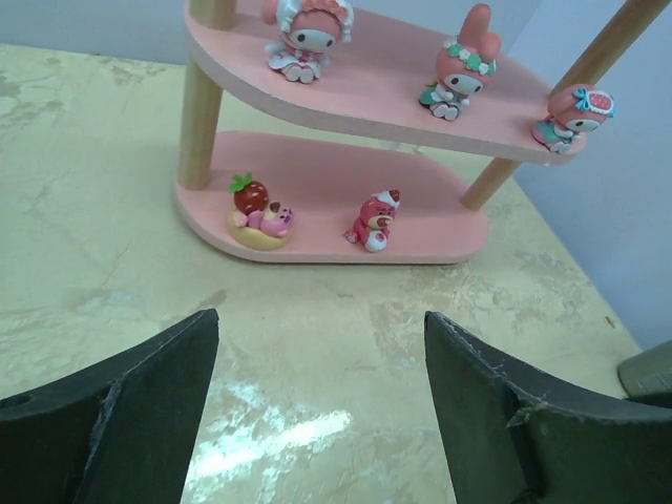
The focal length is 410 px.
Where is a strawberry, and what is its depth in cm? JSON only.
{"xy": [250, 194], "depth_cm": 36.1}
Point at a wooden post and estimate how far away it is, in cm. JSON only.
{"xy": [628, 23], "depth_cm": 36.1}
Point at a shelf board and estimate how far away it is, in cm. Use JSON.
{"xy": [326, 179], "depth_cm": 48.5}
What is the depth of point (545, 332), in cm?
50.9
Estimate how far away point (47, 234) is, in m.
0.353
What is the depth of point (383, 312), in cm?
43.7
